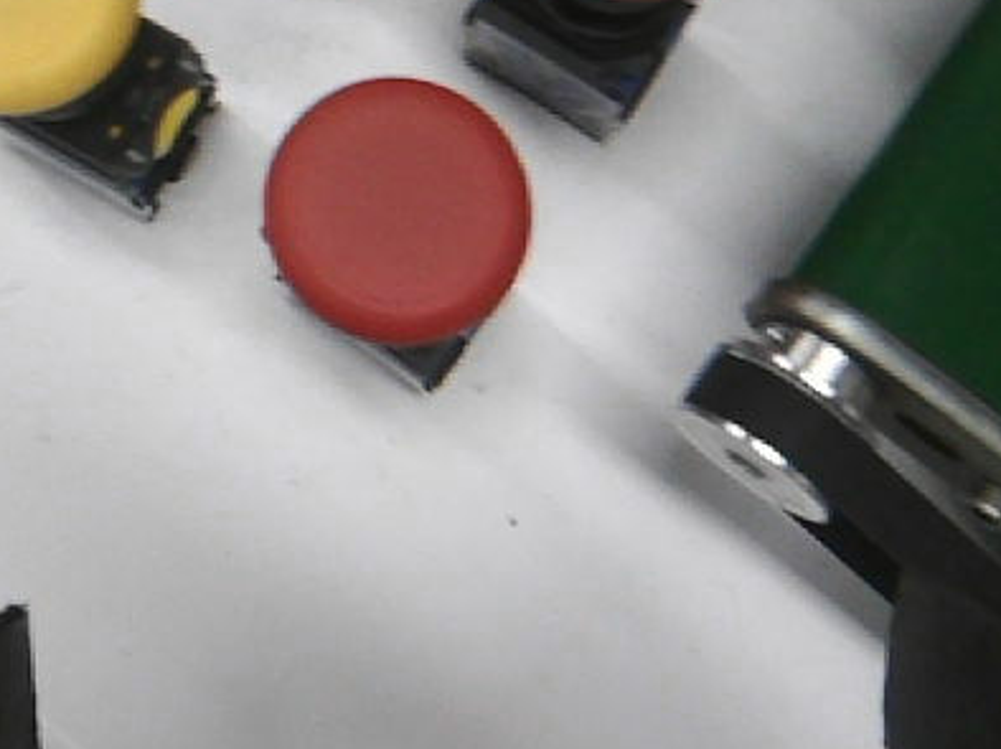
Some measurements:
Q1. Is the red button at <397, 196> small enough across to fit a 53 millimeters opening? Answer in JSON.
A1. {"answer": true}

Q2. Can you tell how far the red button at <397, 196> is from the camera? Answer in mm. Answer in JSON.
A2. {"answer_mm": 177}

